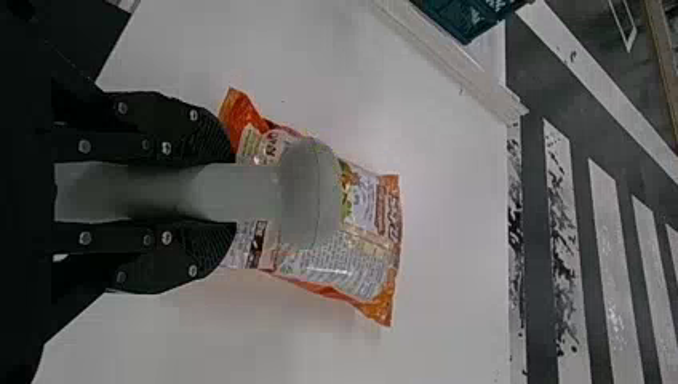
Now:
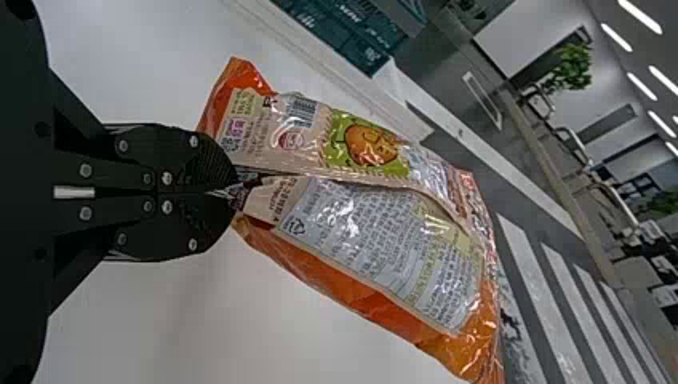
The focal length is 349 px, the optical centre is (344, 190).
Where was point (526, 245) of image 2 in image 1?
[613, 197]
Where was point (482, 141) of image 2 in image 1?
[597, 66]
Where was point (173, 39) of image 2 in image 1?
[263, 37]
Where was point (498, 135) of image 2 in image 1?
[622, 57]
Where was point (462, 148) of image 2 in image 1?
[569, 72]
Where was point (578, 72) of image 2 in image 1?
out of view
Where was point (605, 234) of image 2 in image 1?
out of view
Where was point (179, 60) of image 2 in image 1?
[269, 64]
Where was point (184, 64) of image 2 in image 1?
[273, 69]
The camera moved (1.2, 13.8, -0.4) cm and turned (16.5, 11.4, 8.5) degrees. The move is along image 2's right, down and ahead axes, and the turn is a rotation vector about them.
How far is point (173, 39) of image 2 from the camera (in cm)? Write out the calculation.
Same point in image 1: (263, 37)
Lens distortion: small
Without the rotation = (263, 37) rotated by (-16.5, -11.4, -8.5) degrees = (180, 158)
Shift in y = 158 − 39 = 119 px
Pixels from centre = 158 − 190 = -32 px
Depth = (focal length × move down − pixels from centre × move ahead) ÷ shift = (349 × 13.8 − (-32) × (-0.4)) ÷ 119 = (4816.2 − 12.8) ÷ 119 = 4803.4 ÷ 119 = 40.4 cm
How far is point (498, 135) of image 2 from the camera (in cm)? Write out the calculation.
Same point in image 1: (622, 57)
Lens distortion: small
Without the rotation = (622, 57) rotated by (-16.5, -11.4, -8.5) degrees = (497, 144)
Shift in y = 144 − 135 = 9 px, too small to triangulate
Depth ≈ 533.2 cm
